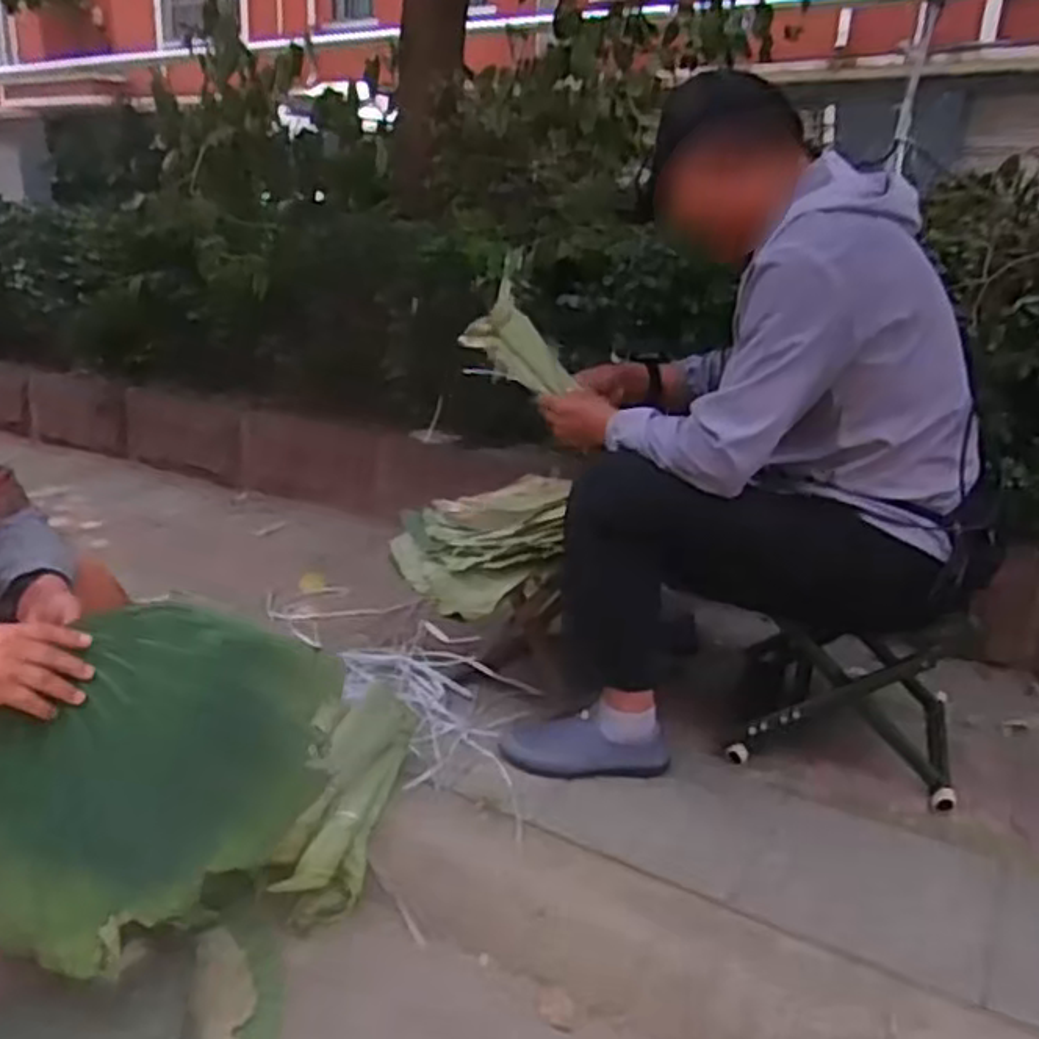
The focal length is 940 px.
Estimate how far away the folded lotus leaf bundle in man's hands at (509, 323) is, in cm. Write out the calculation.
Edges: (509, 250), (567, 392)
Real size ≈ 26.0 cm
Apparent size = √((567 - 509)² + (392 - 250)²) = 153 px
Depth = focal length × real size / apparent size = 940 × 26.0 / 153 = 159.7 cm
